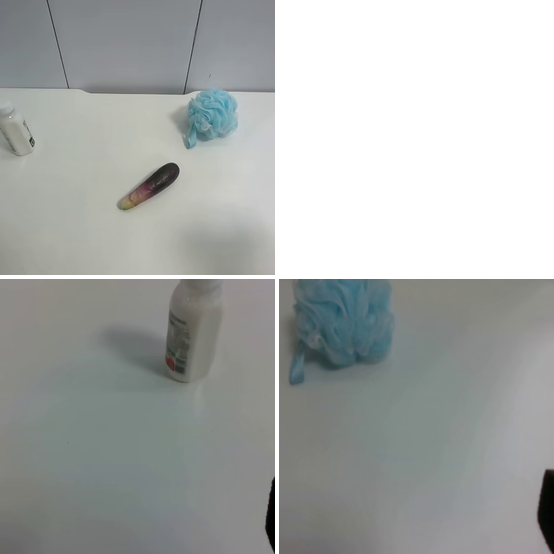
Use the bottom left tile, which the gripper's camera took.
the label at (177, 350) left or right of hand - Right.
